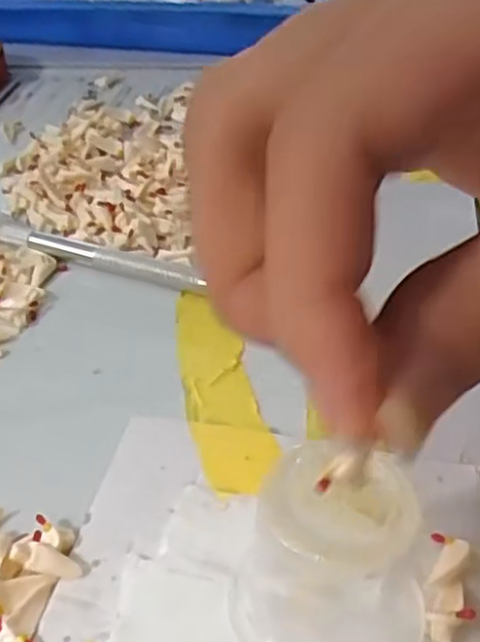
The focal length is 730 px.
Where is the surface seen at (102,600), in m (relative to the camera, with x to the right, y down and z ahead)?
(-0.029, 0.060, 0.152)

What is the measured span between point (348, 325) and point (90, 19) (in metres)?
0.346

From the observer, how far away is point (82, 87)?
1.241 feet

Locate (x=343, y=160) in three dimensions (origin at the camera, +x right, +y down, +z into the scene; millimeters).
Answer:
(13, -21, 99)

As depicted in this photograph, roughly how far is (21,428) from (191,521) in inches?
2.34

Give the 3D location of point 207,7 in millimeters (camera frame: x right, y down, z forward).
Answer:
(-17, -153, 365)

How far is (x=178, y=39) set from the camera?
1.271 feet

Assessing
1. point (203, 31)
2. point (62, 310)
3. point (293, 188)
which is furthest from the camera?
point (203, 31)

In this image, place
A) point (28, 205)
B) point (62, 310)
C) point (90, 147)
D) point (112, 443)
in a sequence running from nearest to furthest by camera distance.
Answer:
point (112, 443) → point (62, 310) → point (28, 205) → point (90, 147)

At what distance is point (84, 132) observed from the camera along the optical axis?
0.320 m

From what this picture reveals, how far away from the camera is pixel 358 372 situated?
10.4 cm

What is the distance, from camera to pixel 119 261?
0.805ft

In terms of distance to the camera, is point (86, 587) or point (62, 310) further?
point (62, 310)

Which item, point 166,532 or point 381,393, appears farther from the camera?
point 166,532

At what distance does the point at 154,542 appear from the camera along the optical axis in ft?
0.533

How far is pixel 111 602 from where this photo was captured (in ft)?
0.496

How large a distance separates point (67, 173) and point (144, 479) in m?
0.155

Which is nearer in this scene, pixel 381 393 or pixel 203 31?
pixel 381 393

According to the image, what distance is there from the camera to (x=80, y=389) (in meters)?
0.207

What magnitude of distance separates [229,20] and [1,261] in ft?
0.631

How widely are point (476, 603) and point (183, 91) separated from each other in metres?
0.278

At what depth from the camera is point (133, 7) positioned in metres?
0.379

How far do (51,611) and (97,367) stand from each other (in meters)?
0.079
